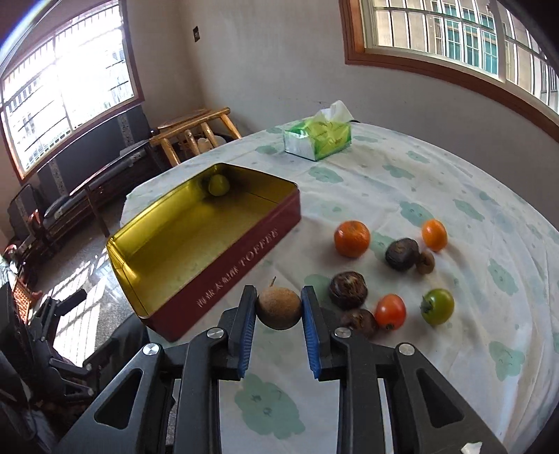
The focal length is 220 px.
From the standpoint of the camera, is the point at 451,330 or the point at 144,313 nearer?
the point at 451,330

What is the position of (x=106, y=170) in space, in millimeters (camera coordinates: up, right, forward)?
(542, -1408, 1274)

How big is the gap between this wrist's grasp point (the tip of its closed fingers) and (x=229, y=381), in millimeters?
103

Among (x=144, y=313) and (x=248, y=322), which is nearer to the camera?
(x=248, y=322)

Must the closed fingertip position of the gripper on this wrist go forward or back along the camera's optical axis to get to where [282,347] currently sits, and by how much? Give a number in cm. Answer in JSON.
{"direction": "forward", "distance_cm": 4.5}

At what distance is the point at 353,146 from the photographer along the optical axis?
45.5 centimetres

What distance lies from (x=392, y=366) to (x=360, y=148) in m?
0.487

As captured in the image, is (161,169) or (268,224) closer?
(268,224)

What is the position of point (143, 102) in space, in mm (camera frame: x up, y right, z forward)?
(1627, -1629, 1830)

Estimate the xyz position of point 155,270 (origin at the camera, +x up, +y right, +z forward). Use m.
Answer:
(-0.045, -0.166, 0.254)

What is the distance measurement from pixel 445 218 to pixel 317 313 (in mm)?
300

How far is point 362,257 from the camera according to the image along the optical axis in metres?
0.233

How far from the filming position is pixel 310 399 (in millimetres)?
137

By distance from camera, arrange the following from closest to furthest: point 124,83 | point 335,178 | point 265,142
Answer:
point 335,178, point 265,142, point 124,83

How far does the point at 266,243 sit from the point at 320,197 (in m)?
0.131

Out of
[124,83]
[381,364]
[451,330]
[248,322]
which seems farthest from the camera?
[124,83]

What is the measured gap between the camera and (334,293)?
19.0 centimetres

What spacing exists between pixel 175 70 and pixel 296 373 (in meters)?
3.035

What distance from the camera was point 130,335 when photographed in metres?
0.233

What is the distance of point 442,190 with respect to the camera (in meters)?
0.308

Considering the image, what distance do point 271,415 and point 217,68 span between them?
238.6cm

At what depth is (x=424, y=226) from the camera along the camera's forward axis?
0.228 metres

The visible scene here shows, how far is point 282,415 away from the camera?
129mm

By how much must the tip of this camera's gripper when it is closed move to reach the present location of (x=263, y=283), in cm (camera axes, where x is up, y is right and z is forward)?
(-1.2, -1.7, 9.5)

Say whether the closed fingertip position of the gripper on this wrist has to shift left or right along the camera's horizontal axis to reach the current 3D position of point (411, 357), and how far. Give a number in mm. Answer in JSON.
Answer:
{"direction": "right", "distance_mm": 48}

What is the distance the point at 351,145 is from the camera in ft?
1.507

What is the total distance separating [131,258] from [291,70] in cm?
136.0
